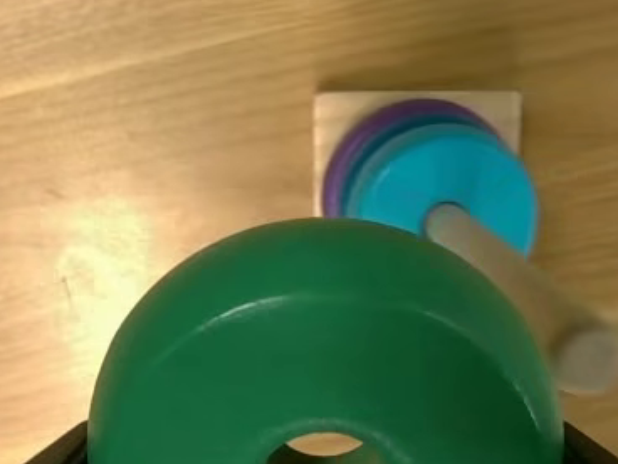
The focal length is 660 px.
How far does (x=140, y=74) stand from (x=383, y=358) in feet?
0.758

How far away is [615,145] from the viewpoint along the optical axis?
0.289 m

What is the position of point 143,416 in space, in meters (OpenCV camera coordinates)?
(-0.019, 0.021, 0.076)

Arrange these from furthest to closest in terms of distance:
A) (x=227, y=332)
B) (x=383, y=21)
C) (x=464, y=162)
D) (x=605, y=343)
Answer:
(x=383, y=21) > (x=464, y=162) > (x=605, y=343) > (x=227, y=332)

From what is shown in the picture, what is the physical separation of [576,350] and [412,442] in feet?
0.176

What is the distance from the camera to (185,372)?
0.075 metres

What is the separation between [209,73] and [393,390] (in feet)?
0.738

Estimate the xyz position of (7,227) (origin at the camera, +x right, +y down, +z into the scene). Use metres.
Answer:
(-0.132, -0.002, 0.289)

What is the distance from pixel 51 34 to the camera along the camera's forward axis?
0.271m

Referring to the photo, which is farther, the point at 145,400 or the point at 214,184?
the point at 214,184

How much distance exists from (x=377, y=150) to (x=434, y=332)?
0.160 metres

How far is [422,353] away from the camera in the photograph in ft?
0.243

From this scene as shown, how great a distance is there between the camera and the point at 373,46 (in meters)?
0.276

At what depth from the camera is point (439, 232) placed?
0.662ft

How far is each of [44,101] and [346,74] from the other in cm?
12.8

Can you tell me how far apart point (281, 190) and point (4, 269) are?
129mm

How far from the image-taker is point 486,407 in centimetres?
7.6

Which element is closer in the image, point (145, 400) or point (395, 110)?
point (145, 400)

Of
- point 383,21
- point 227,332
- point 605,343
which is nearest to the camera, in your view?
point 227,332

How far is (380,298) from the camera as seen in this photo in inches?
2.88

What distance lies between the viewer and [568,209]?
294 millimetres

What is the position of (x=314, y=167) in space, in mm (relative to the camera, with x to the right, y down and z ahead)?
(3, -26, 268)

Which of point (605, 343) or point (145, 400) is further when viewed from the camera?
point (605, 343)
